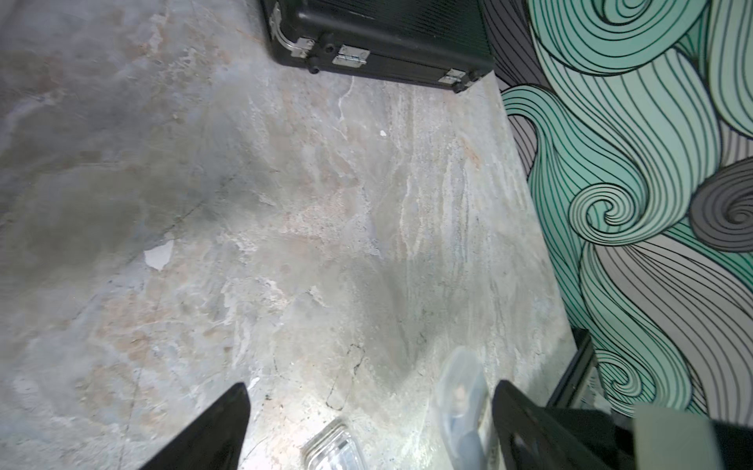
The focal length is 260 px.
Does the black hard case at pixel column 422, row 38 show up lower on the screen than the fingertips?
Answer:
no
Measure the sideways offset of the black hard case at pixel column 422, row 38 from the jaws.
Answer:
right by 55 mm
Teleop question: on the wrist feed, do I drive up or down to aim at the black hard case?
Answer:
up
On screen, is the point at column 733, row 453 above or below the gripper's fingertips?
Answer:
below
